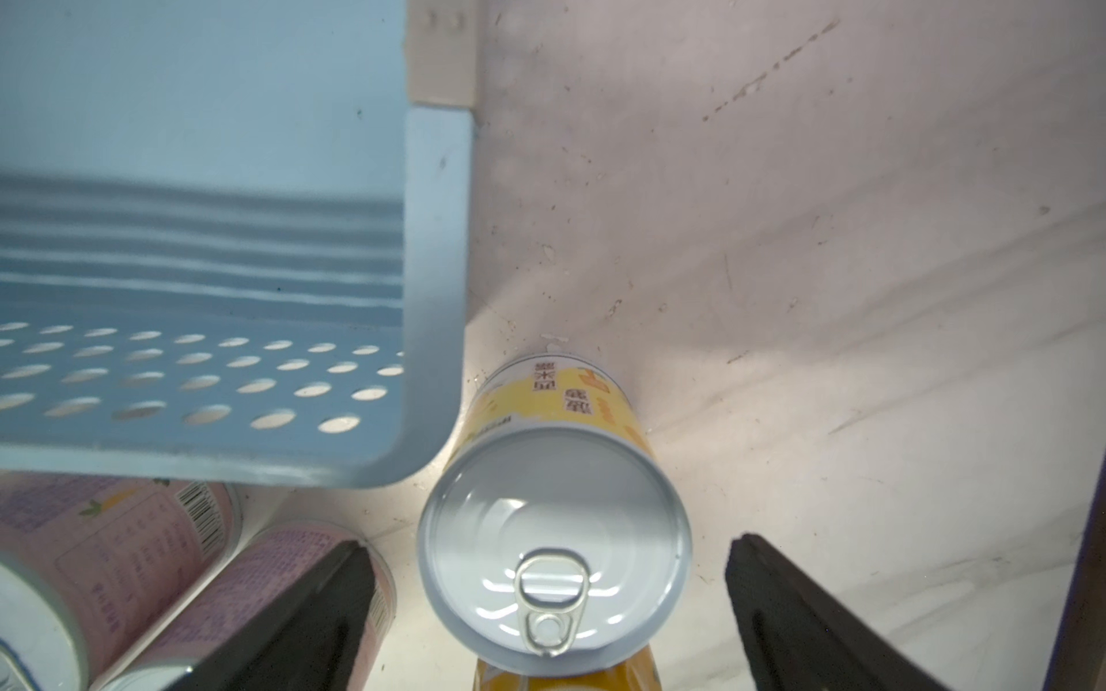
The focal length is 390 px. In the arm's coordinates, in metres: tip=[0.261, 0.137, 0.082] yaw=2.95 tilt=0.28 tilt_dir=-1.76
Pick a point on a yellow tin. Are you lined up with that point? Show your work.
Yellow tin: at (556, 479)
Spot straight below the gripper: (548, 526)
Offset right in the picture ~ 0.002 m
Offset up in the picture ~ 0.014 m
Picture right, in the arm's axes = (cos(yaw), sin(yaw)) = (cos(2.95), sin(2.95)) = (-0.982, 0.190)
Picture up, in the arm's axes = (-sin(yaw), cos(yaw)) = (-0.190, -0.982)
Move = offset right * picture right + offset up * picture up = 0.002 * (-0.982, 0.190) + 0.014 * (-0.190, -0.982) = (-0.005, -0.013) m
Goal = tip + move = (0.261, 0.137) + (-0.005, -0.013) = (0.256, 0.124) m
Distance to move = sqrt((-0.005)**2 + (-0.013)**2) = 0.014 m
Lined up (within 0.02 m)? 0.014 < 0.02, so yes
